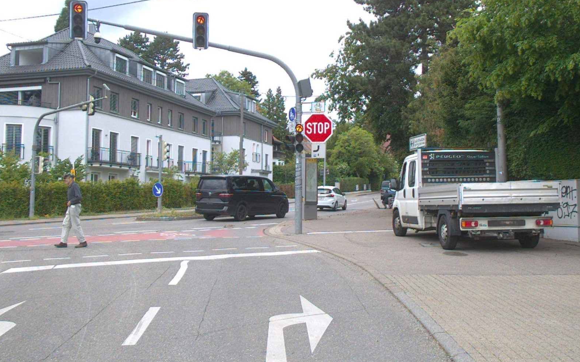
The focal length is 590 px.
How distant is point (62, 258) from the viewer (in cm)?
1167

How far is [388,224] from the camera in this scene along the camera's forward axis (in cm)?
2040

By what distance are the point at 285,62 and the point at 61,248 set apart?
27.0 feet

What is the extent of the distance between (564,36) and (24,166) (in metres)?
35.4

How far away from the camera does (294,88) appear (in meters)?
18.2

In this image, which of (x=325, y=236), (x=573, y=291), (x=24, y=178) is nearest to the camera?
(x=573, y=291)

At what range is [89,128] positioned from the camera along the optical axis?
4337 centimetres

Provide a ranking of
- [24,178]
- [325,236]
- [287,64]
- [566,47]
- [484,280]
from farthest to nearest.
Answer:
[24,178] > [287,64] > [325,236] > [566,47] > [484,280]

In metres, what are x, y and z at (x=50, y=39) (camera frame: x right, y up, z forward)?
(-19.93, 11.23, 49.51)

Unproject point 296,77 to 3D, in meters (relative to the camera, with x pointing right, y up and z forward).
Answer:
(0.21, 3.03, 18.00)

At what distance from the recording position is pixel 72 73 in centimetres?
4349

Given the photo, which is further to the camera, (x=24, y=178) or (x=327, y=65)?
(x=24, y=178)

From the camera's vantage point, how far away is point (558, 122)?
14.7m

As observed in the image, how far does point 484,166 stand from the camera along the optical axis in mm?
15519

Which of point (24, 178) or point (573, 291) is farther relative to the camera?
point (24, 178)

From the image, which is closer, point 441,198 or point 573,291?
point 573,291

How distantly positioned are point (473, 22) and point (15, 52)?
42544 mm

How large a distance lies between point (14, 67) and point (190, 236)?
3616 centimetres

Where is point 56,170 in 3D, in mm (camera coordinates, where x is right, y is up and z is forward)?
(-15894, 690, 40773)

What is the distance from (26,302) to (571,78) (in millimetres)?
11173

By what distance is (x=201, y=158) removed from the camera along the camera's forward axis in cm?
6022

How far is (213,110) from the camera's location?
203 feet

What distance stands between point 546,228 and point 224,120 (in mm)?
58111
